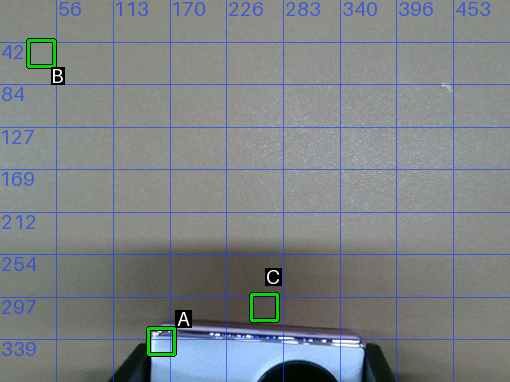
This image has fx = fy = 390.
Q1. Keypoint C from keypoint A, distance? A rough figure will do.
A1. 4 centimetres

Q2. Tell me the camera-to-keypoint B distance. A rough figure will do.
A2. 16 centimetres

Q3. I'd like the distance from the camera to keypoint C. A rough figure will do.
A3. 14 centimetres

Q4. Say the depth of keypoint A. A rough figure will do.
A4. 13 centimetres

